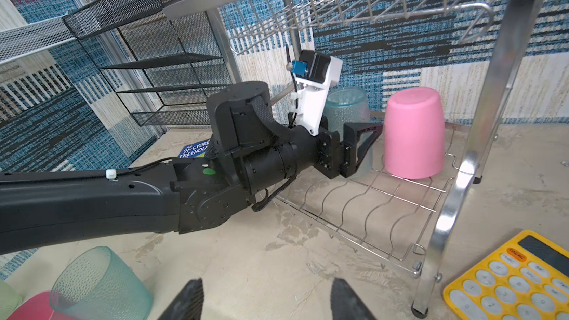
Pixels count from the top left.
What length does the inverted pink cup have? Measure in m. Return JSON.
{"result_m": 0.119}
Please compute the straight-line distance between the yellow calculator seen at (528,298) and the inverted pink cup seen at (415,131). Measure in m. Return JSON.
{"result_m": 0.197}
How far back from the lens is the inverted pink cup? Measure in m. Return JSON.
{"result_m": 0.298}
